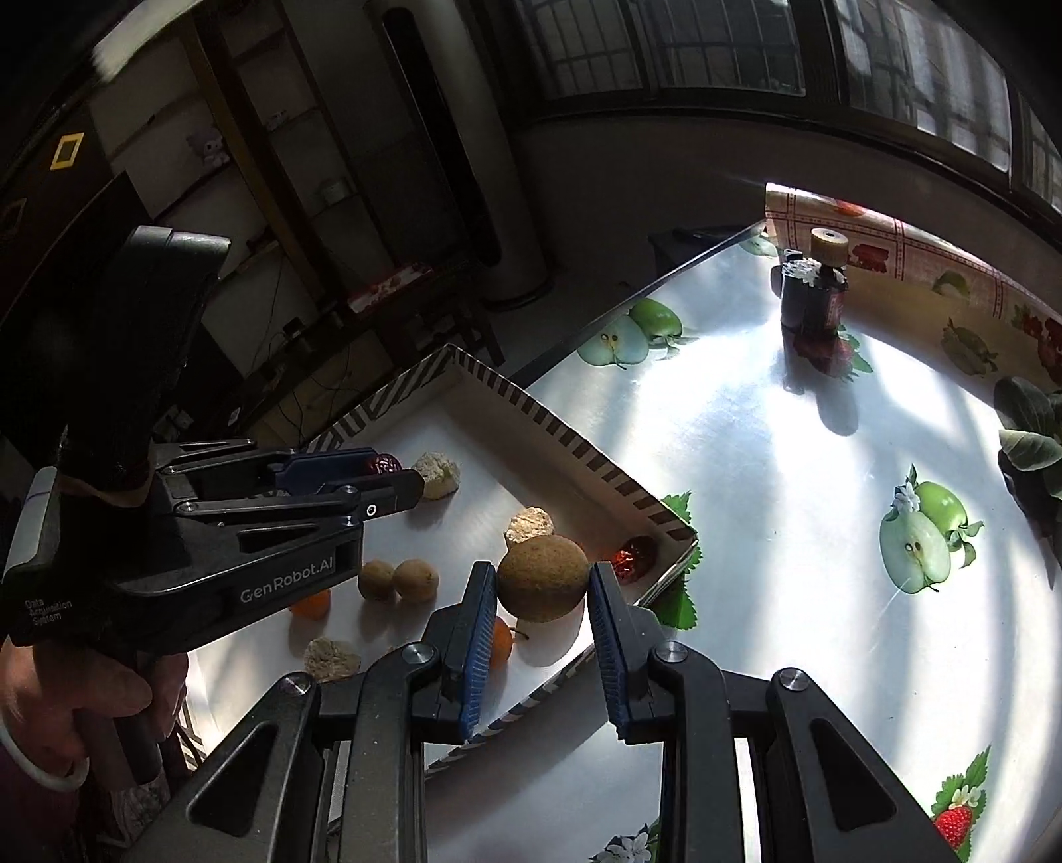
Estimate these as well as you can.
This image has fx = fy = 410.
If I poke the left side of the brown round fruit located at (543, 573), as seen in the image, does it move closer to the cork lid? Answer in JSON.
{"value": "yes"}
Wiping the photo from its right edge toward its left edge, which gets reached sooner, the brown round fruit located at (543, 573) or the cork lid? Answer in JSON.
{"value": "the cork lid"}
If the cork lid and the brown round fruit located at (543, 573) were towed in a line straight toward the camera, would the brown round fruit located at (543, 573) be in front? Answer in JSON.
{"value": "yes"}
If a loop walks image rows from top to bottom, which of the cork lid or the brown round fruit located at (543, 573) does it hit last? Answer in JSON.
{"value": "the brown round fruit"}
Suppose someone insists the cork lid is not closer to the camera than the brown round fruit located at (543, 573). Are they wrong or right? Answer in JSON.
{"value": "right"}
